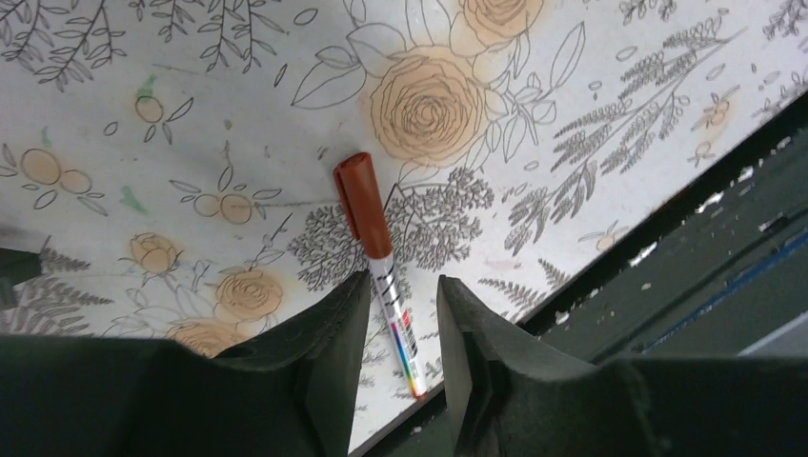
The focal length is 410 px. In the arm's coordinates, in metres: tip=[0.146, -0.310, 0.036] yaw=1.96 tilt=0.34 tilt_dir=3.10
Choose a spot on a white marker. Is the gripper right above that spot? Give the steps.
White marker: at (389, 287)
Going straight down, the gripper lands at: (393, 253)
Gap right in the image ≈ -0.002 m
Gap up in the image ≈ -0.018 m
Image right, in the arm's axes = (cos(yaw), sin(yaw)) = (cos(1.96), sin(1.96)) = (-0.379, 0.925)
Image up, in the arm's axes = (-sin(yaw), cos(yaw)) = (-0.925, -0.379)
Move = gap right × image right + gap up × image up = -0.002 × (-0.379, 0.925) + (-0.018) × (-0.925, -0.379) = (0.017, 0.005) m
Target = tip + move = (0.146, -0.310) + (0.017, 0.005) = (0.163, -0.305) m
Distance to move = √(0.017² + 0.005²) = 0.018 m
Lined up (within 0.02 m)? 0.018 < 0.02, so yes
